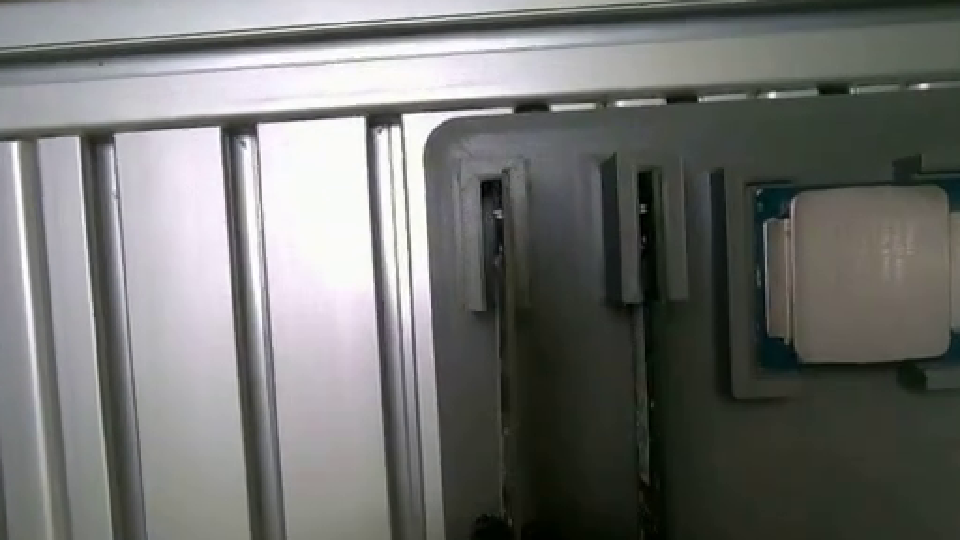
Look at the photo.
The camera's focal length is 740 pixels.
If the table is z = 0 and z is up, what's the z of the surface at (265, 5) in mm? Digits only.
0

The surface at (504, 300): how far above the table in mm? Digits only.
30

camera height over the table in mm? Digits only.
200

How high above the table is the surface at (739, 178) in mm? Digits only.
18

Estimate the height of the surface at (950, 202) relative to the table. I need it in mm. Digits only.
20

